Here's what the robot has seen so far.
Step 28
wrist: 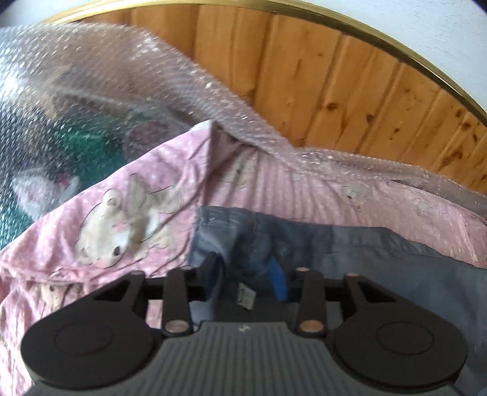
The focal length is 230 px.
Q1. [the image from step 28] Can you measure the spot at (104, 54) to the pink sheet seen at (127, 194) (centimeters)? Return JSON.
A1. {"answer_cm": 17.7}

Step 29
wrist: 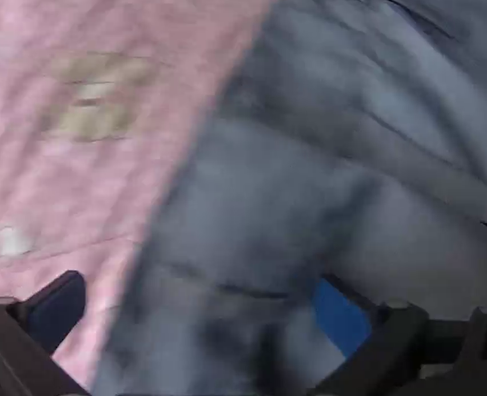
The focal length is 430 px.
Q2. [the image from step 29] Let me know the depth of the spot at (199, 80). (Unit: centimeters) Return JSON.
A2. {"answer_cm": 21.7}

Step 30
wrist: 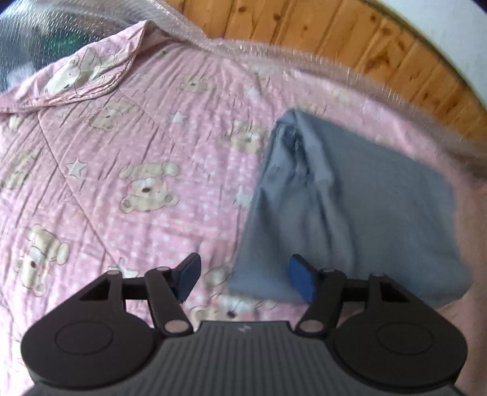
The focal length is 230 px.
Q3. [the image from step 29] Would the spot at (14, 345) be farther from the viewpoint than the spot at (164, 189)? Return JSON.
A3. {"answer": false}

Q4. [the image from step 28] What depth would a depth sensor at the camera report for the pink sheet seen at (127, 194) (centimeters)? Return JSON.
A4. {"answer_cm": 20.9}

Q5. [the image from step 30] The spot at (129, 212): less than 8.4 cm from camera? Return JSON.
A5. {"answer": false}

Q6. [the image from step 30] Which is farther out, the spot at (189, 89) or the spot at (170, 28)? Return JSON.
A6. {"answer": "spot at (170, 28)"}

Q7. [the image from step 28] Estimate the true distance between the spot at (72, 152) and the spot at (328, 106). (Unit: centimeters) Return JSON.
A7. {"answer_cm": 36.0}

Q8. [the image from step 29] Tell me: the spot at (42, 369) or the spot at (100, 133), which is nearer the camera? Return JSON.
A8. {"answer": "spot at (42, 369)"}

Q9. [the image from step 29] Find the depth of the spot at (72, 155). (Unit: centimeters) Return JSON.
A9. {"answer_cm": 19.1}

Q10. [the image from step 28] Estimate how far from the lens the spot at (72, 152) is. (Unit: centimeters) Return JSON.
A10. {"answer_cm": 24.1}

